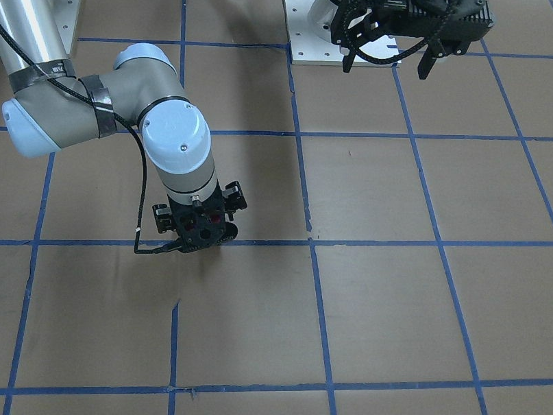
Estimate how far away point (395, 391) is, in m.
0.75
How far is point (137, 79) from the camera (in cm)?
59.9
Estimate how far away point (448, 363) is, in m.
0.77
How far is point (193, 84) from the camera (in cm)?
103.3
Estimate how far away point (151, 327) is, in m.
0.78
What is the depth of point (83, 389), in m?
0.73
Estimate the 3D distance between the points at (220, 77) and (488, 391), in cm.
75.2
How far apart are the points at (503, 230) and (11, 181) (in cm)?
93.1
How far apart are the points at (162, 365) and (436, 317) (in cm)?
46.5
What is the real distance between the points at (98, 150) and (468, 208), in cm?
72.4
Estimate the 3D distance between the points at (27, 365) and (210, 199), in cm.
39.4
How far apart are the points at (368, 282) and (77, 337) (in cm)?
49.7
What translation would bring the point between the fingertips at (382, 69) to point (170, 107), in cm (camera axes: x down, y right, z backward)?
5.1, -25.7, 3.2
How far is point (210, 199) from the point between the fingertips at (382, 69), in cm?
27.9
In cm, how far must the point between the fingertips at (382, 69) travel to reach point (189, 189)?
28.3
